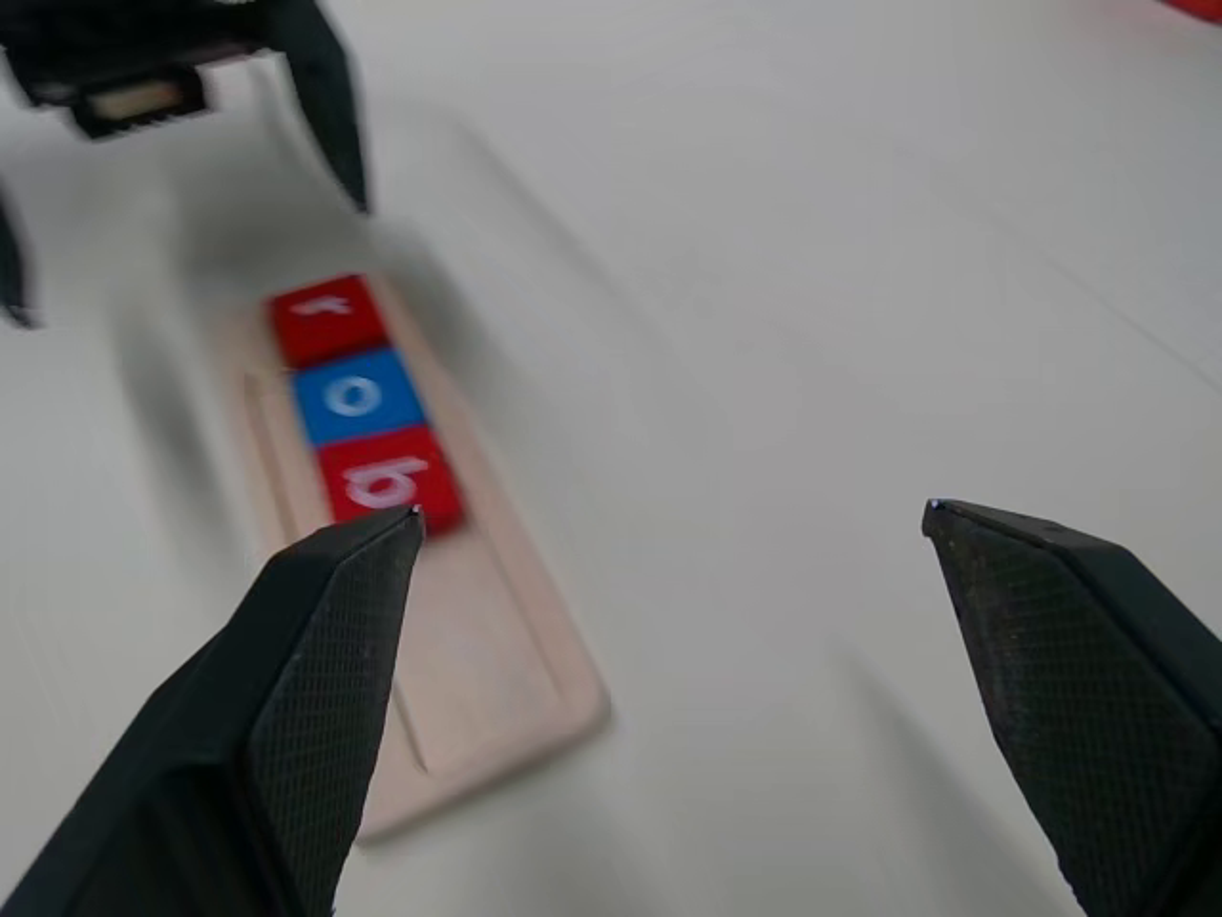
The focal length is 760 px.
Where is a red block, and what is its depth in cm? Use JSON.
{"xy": [329, 319], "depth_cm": 23.1}
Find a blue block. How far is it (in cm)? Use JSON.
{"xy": [358, 396], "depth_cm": 21.3}
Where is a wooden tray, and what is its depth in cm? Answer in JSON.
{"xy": [499, 688], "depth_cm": 17.4}
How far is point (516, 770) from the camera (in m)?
0.17
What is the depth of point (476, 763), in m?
0.16
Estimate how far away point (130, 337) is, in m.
0.24
